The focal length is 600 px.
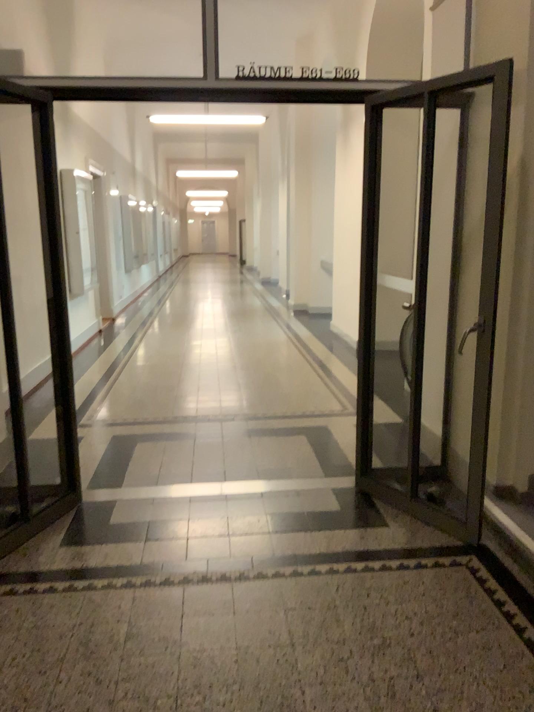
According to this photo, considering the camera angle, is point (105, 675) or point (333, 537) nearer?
point (105, 675)

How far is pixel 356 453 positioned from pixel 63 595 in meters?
1.68

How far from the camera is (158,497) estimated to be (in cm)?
332

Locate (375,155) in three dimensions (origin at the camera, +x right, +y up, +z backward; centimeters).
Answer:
(54, 100, -301)

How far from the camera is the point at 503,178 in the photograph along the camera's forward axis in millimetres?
2449

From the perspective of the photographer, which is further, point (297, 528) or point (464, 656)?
point (297, 528)

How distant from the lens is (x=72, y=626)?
2.25 m

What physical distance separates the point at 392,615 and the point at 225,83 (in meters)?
2.53

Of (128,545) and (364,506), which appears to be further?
(364,506)

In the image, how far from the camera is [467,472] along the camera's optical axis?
2.89 metres

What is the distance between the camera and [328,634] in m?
2.19

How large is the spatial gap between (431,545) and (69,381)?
77.3 inches

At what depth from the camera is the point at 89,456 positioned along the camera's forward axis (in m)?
3.90

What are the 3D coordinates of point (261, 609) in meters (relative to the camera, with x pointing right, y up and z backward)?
(-0.03, -1.00, -2.34)

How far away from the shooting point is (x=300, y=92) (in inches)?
119

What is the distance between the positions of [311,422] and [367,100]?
2435mm

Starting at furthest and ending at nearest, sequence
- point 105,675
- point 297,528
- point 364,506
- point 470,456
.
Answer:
1. point 364,506
2. point 297,528
3. point 470,456
4. point 105,675

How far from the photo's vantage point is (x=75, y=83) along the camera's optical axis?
2.93m

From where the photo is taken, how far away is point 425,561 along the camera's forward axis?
2.66 meters

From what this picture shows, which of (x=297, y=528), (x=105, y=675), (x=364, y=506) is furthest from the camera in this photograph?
(x=364, y=506)

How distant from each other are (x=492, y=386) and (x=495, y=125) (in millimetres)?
1105

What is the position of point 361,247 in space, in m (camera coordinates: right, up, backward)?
(0.49, 0.56, -3.15)

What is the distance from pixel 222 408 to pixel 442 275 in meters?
2.18
